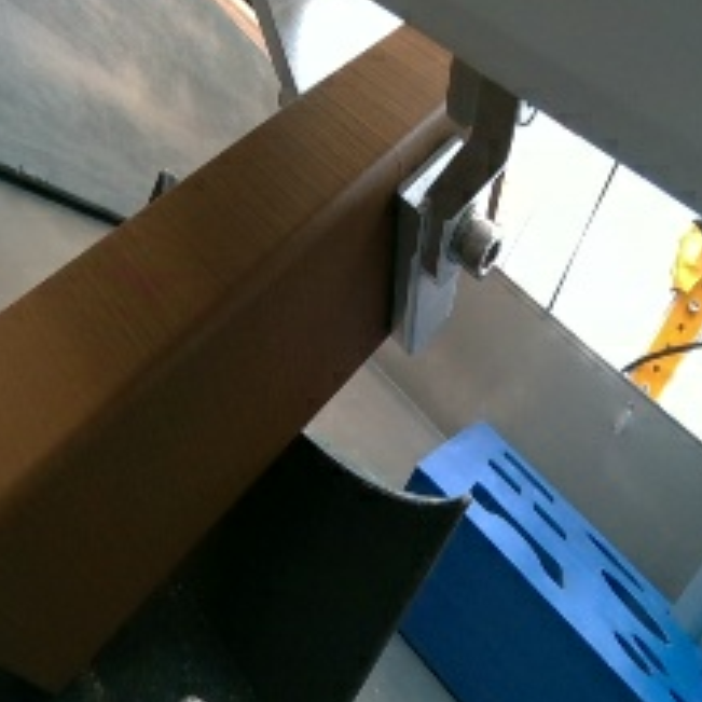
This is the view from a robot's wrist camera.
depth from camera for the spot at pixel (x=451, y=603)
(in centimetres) 20.6 centimetres
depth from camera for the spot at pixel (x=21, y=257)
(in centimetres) 23.8 centimetres
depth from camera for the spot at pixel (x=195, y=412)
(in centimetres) 9.0 centimetres
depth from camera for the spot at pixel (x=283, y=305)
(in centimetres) 9.7 centimetres
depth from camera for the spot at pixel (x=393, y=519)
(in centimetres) 11.9 centimetres
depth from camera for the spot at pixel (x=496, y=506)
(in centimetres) 25.6 centimetres
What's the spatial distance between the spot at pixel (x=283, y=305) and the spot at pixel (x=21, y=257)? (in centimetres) 20.3 centimetres
